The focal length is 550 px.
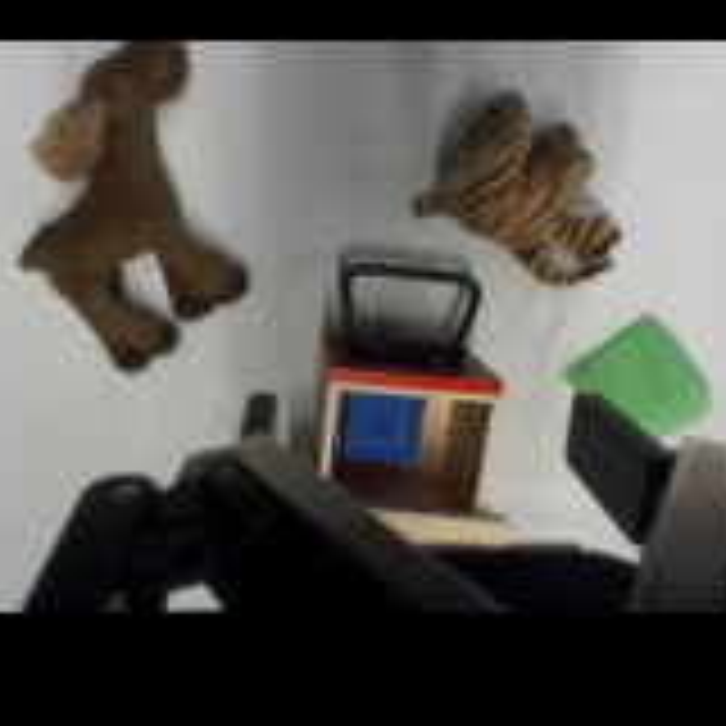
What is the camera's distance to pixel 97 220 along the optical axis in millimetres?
350

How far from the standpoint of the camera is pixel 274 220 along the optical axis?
40.5 centimetres

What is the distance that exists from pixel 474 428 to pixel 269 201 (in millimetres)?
226

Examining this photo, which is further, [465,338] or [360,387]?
[465,338]

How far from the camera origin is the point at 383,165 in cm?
39.8

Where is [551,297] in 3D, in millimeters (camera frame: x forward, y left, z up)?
(451, -149, 53)

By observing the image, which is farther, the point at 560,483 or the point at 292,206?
the point at 560,483

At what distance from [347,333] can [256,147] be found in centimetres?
15.0

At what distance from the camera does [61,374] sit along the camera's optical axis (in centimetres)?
43.4

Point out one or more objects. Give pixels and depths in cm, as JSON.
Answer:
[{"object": "blue cube", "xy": [383, 428], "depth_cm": 41.3}, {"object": "black handle", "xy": [406, 306], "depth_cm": 44.1}]

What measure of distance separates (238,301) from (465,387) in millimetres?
185

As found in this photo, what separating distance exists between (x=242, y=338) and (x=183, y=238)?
0.10m

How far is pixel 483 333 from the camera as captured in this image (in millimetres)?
457

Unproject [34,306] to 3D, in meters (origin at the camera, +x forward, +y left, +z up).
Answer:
(0.410, 0.259, 0.045)

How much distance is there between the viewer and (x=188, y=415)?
0.46m

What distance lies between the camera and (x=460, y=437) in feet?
1.46

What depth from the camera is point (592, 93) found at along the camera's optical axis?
0.39 meters

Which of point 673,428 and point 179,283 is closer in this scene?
point 179,283
